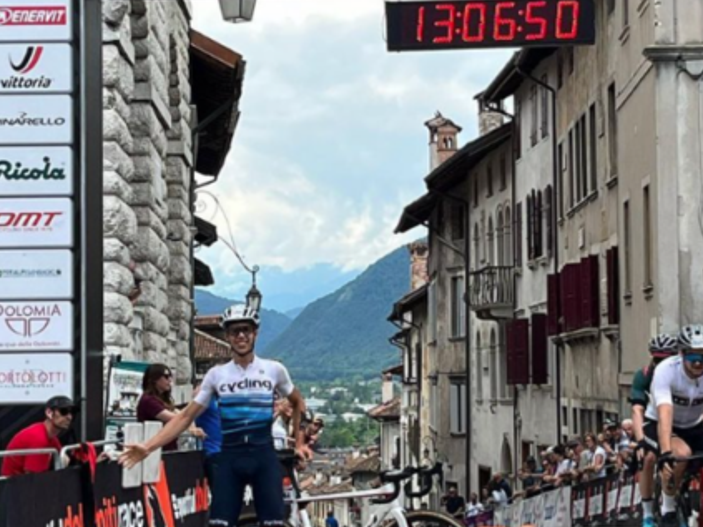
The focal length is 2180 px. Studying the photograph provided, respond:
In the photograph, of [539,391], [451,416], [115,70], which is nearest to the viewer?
[115,70]

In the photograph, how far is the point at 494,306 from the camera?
5826cm

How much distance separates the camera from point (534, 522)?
37.5 meters

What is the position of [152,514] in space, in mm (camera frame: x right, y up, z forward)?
(-1597, -2010, 17490)

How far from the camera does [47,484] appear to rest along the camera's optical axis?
13.8m

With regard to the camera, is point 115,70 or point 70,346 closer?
point 70,346

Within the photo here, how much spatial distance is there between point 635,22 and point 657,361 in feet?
63.1

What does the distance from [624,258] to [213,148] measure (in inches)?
518

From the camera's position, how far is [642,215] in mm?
35317

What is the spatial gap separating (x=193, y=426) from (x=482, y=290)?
147ft

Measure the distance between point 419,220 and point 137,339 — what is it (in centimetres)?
5076

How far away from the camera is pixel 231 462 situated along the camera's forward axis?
13.2 metres

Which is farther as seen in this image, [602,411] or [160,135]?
[602,411]

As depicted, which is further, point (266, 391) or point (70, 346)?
point (70, 346)

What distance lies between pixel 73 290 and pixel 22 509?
5.52 m

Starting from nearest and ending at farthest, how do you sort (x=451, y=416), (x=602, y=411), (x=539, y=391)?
1. (x=602, y=411)
2. (x=539, y=391)
3. (x=451, y=416)

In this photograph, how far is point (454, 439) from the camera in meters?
70.6

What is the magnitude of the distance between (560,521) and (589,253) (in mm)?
10976

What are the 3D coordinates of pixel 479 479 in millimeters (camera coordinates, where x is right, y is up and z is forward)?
(3867, -6531, 65726)

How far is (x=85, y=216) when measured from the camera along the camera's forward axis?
18.6 metres

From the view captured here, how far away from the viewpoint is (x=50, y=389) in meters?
18.3

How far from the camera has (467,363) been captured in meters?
67.0

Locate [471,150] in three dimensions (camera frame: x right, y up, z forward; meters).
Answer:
(3.40, 3.22, 61.90)
